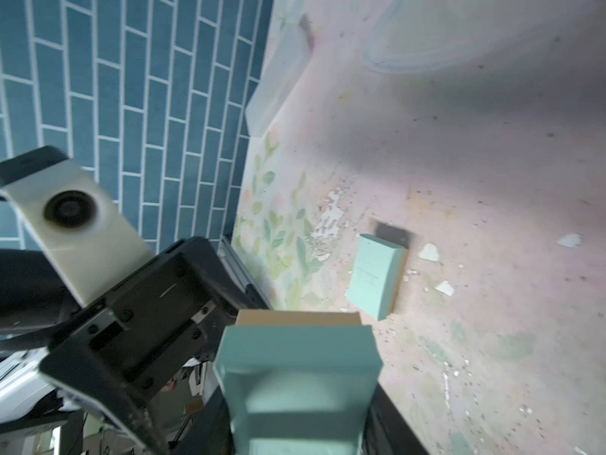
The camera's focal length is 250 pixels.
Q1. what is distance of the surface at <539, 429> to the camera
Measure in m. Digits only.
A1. 0.198

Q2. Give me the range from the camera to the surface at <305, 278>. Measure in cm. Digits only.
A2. 42.6

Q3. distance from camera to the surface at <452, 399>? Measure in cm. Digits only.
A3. 24.6

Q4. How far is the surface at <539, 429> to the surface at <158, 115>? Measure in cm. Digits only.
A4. 69.1

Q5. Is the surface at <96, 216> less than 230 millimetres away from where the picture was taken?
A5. Yes.

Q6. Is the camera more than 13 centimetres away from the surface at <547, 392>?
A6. Yes.

